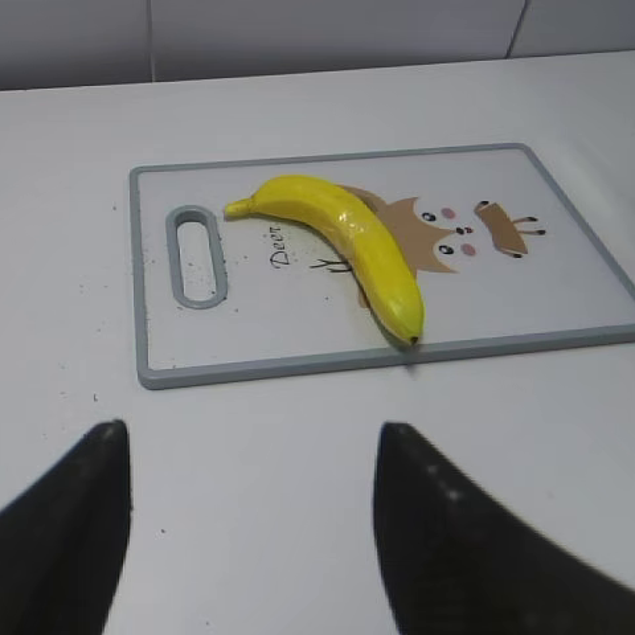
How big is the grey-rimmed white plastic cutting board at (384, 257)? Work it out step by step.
Real span ≈ 36.3 cm
Edges: (134, 279), (598, 240)
Apparent span = √((598 - 134)² + (279 - 240)²) = 466 px
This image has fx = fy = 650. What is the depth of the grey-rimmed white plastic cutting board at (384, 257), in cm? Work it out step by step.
Depth = focal length × real span / apparent span = 650 × 36.3 / 466 = 50.6 cm
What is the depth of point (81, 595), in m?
0.09
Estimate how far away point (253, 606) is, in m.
0.33
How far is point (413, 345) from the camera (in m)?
0.44
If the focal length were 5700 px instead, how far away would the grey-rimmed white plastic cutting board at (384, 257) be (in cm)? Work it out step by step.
Depth = focal length × real span / apparent span = 5700 × 36.3 / 466 = 444.0 cm
